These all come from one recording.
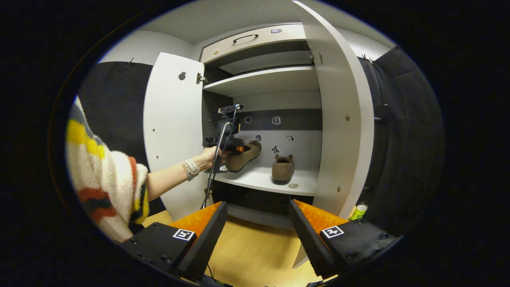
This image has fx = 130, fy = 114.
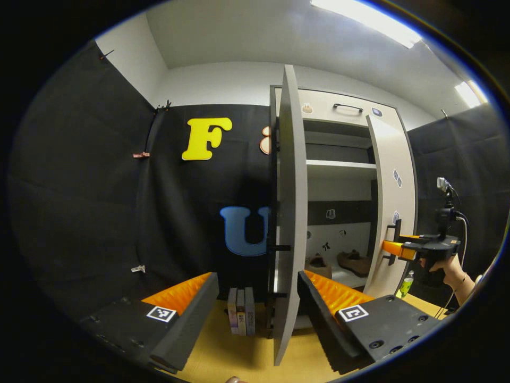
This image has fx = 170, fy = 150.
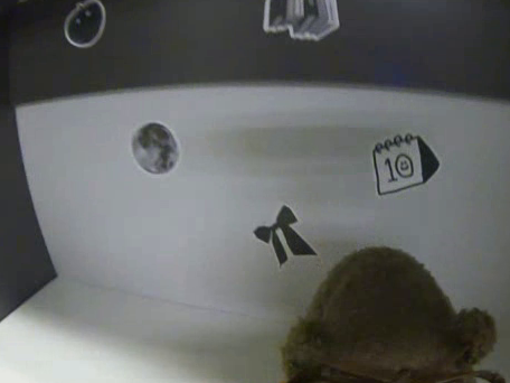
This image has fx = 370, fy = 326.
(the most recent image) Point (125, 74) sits 0.236 m from the camera.
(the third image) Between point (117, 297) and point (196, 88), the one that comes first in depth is point (196, 88).
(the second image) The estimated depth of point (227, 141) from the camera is 0.923 m.
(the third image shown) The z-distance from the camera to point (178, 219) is 0.266 m.
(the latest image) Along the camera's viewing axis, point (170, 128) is 0.241 m out.
